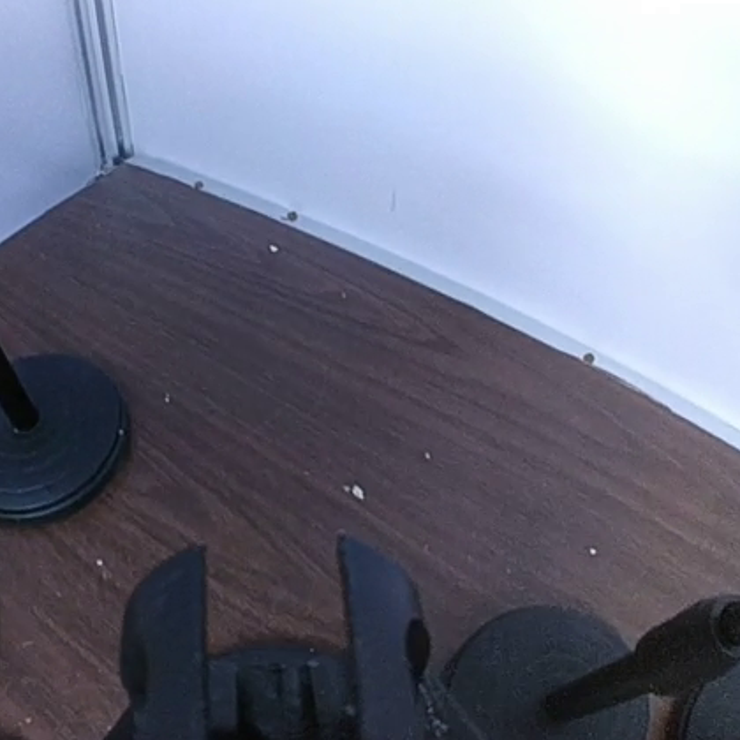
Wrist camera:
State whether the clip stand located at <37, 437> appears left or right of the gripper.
From what I can see, left.
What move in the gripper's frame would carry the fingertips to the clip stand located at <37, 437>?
The gripper should go 140 mm left, 72 mm down and 213 mm forward.
